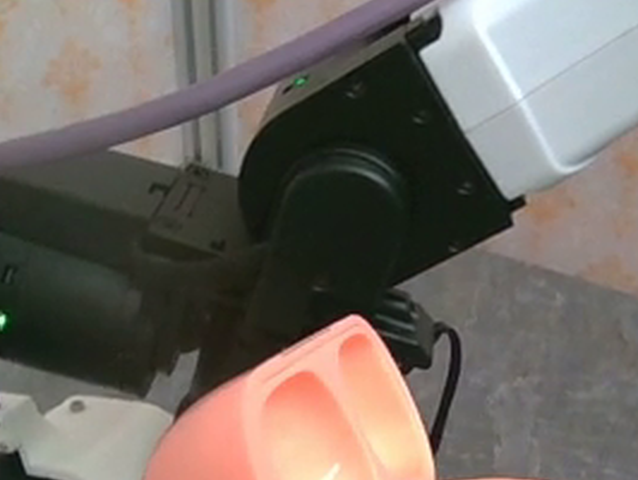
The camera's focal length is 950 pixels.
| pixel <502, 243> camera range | 82.5 cm |
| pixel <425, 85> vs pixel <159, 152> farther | pixel <159, 152> |
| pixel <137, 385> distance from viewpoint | 29.9 cm |
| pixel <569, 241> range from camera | 78.8 cm |
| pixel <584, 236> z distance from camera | 77.8 cm |
